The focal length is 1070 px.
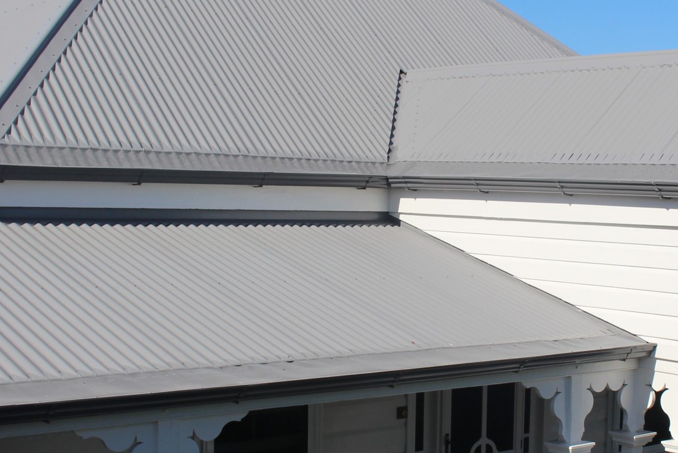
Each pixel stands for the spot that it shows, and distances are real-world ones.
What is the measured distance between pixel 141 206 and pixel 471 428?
3702mm

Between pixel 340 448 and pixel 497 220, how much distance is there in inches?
94.6

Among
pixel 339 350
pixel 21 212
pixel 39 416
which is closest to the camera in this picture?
pixel 39 416

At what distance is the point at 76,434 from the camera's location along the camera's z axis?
24.3 ft

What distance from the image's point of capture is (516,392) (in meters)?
10.4

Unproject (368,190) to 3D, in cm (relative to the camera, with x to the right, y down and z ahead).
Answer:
(29, -34, 1025)

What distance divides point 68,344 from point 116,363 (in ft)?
1.11

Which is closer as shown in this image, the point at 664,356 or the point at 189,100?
the point at 664,356

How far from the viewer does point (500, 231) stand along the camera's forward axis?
9.30 m

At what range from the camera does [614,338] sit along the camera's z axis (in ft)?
26.0

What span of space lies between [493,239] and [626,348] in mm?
1936

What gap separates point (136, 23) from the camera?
34.8 feet

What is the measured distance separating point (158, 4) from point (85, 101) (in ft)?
6.29

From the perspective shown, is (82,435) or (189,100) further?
(189,100)

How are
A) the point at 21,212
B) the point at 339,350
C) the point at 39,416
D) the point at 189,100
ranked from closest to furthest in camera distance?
the point at 39,416 → the point at 339,350 → the point at 21,212 → the point at 189,100

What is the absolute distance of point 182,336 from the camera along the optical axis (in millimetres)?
6704

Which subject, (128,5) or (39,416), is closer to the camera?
(39,416)

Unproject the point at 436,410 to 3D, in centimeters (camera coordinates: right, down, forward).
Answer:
(90, 170, 980)

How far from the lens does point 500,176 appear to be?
902 cm

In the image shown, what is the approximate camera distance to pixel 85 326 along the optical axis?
661cm

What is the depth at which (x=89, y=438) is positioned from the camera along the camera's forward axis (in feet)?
25.5

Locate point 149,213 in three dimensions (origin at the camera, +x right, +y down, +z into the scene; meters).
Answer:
(-1.52, -0.09, 9.01)

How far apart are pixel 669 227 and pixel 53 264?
4393 millimetres
